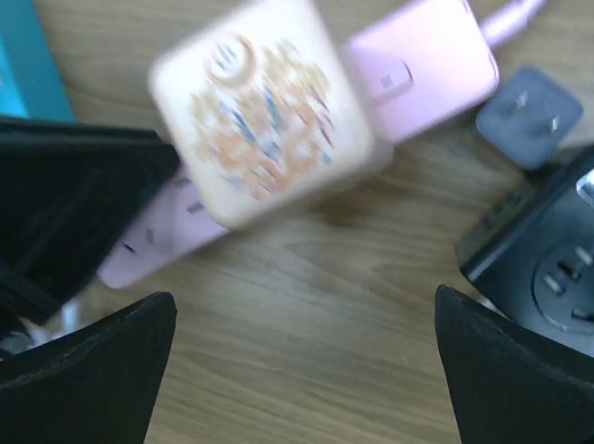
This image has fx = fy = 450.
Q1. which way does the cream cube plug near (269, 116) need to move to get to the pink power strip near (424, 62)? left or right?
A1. Right.

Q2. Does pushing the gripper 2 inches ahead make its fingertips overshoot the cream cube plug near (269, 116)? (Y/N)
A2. Y.

